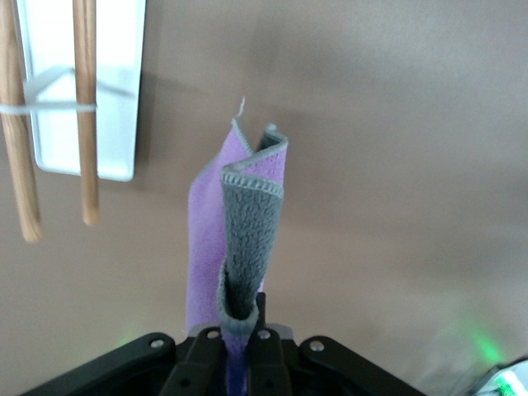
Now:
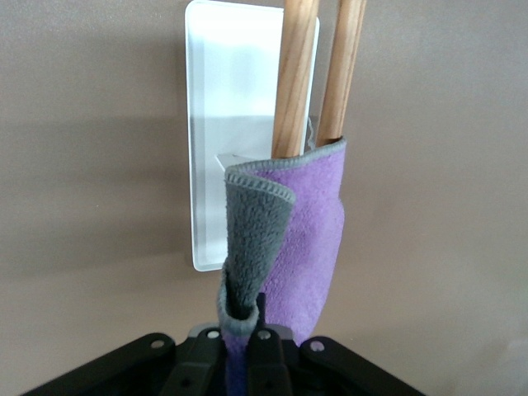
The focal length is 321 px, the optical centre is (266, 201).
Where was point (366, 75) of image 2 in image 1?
[207, 23]
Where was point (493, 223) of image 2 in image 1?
[356, 208]
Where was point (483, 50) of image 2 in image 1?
[334, 29]
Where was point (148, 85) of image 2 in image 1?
out of view
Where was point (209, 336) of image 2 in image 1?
on the gripper
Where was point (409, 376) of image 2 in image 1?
hidden
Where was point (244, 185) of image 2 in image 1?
moved
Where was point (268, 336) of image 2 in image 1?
on the gripper
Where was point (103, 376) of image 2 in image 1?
on the gripper
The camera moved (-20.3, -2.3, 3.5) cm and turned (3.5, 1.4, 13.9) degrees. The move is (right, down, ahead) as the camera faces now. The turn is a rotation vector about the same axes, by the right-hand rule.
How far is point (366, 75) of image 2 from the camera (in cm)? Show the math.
Match in image 1: (207, 23)
Lens distortion: small
Corrected for the turn = (207, 23) rotated by (-3.5, -1.4, -13.9) degrees = (163, 66)
Parallax in x = 163 - 366 = -203 px
Pixels from centre = 163 - 266 = -103 px
Depth = (focal length · move right - pixels from centre · move ahead) / parallax = (321 · (-20.3) - (-103) · 3.5) / (-203) = (-6516.3 - (-360.5)) / (-203) = -6155.8 / (-203) = 30.3 cm
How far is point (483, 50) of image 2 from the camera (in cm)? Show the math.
Match in image 1: (334, 29)
Lens distortion: small
Corrected for the turn = (334, 29) rotated by (-3.5, -1.4, -13.9) degrees = (285, 44)
Parallax in x = 285 - 483 = -198 px
Pixels from centre = 285 - 266 = 19 px
Depth = (focal length · move right - pixels from centre · move ahead) / parallax = (321 · (-20.3) - 19 · 3.5) / (-198) = (-6516.3 - 66.5) / (-198) = -6582.8 / (-198) = 33.2 cm
